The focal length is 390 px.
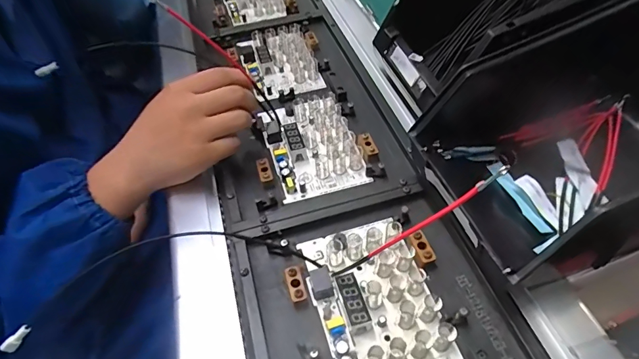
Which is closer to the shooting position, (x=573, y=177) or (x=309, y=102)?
(x=573, y=177)

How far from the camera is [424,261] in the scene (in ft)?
1.053

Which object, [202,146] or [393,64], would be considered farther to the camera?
[393,64]

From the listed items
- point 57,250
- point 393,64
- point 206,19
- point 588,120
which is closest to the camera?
point 57,250

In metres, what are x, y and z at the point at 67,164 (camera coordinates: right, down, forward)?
(-0.238, -0.014, 0.372)

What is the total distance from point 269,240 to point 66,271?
0.601ft

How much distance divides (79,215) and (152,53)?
0.400 metres

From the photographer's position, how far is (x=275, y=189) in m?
0.386

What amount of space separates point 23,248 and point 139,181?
0.348 feet

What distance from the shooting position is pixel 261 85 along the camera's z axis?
48.4 cm

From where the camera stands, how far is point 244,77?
15.10 inches

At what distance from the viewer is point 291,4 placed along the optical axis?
610 mm

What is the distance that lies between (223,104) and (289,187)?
99 mm

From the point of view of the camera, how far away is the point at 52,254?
34.2 centimetres

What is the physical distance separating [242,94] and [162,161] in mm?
95

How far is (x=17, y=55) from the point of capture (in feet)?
1.451

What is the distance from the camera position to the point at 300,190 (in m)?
0.385

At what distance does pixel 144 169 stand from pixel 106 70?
1.378ft

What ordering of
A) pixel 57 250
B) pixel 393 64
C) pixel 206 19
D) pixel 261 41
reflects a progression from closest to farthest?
pixel 57 250 < pixel 393 64 < pixel 261 41 < pixel 206 19

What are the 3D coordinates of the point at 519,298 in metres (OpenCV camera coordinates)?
(0.146, 0.087, 0.288)

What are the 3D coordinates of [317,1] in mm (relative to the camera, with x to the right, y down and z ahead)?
(-3, -274, 607)

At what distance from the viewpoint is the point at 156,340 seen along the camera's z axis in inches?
18.61
